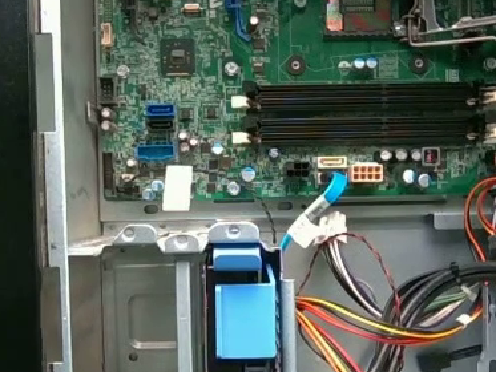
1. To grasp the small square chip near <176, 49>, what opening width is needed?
About 21 millimeters.
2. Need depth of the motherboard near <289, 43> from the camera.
About 316 millimeters.
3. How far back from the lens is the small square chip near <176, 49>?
About 314 millimeters.
